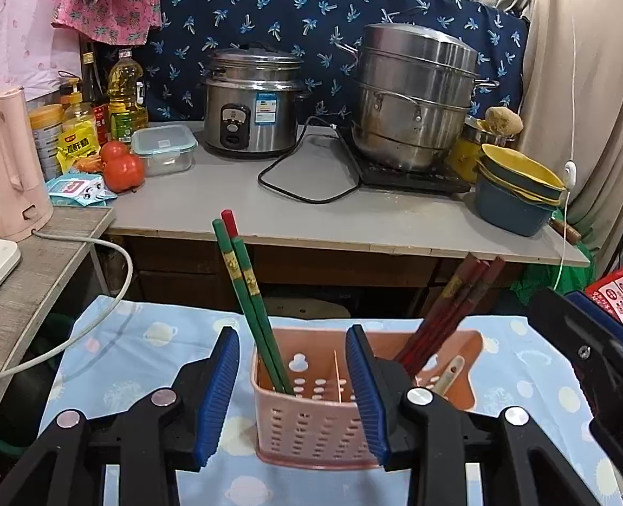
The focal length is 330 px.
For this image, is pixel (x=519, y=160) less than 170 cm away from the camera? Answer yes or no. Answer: Yes.
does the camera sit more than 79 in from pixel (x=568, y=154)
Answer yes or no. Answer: No.
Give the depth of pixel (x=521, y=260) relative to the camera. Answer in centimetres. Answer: 60.4 cm.
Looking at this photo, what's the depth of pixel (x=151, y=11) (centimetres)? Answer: 68.7 cm.
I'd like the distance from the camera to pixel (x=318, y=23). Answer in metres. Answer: 0.809 m.
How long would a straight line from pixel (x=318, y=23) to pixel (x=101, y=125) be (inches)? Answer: 26.9 in.
